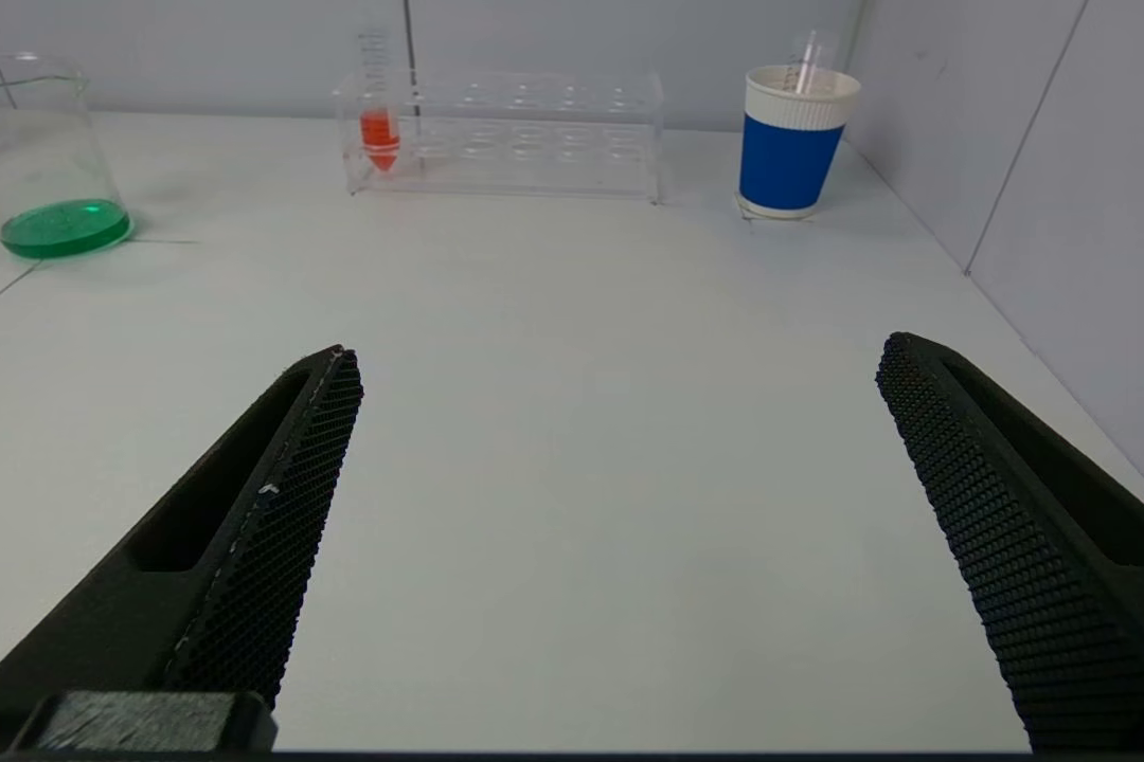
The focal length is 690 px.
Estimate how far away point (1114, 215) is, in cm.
33.0
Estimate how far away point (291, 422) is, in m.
0.101
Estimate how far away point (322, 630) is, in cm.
23.6
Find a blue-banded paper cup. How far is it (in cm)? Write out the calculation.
Location: (794, 120)
Endpoints: (793, 218), (802, 88)
Size in the image = sqrt((802 - 793)^2 + (218 - 88)^2) = 130 px
Actual size ≈ 9.3 cm
Depth = focal length * actual size / size in the image = 690 * 9.3 / 130 = 49.4 cm
